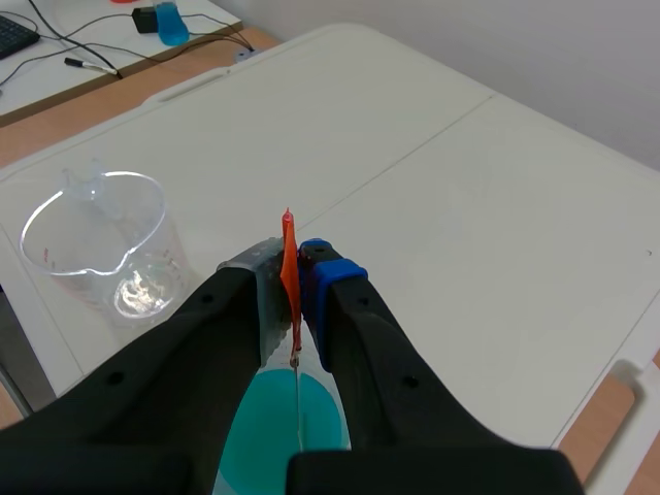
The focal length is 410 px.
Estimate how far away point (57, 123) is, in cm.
78.9
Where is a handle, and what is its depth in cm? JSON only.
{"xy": [198, 81], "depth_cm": 51.9}
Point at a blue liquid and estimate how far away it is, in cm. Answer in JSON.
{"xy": [172, 31], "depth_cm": 93.5}
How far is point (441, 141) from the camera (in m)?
0.45
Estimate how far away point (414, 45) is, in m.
0.70
